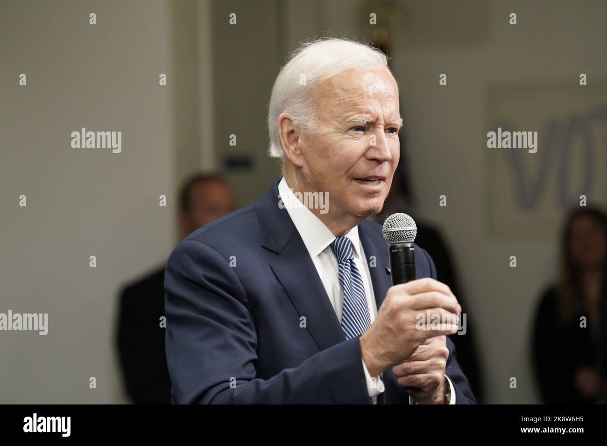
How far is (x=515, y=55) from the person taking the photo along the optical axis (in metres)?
2.92

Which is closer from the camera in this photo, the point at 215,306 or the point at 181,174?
the point at 215,306

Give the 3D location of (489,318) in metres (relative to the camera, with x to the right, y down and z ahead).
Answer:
(0.80, 0.41, 2.81)

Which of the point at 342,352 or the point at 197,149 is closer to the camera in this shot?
the point at 342,352

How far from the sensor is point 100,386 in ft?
9.52

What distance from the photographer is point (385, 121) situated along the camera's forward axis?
191cm

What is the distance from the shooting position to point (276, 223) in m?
1.93

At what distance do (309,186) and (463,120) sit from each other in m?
1.25

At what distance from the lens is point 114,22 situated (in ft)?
10.3

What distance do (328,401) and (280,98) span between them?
95 centimetres

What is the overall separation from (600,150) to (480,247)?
2.34ft

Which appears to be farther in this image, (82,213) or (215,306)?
(82,213)

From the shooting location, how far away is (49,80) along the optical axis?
9.98ft

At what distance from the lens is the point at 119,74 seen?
3.11 meters

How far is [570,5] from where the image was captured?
2805 mm

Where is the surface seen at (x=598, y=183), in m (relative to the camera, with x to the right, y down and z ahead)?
(1.28, -0.17, 2.84)

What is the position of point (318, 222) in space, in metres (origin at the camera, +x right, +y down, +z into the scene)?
(0.04, 0.00, 1.94)

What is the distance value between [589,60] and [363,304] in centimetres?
176

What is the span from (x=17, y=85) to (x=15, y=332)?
1.13 m

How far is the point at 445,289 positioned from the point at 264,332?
1.82ft

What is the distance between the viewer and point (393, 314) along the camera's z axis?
4.79 feet
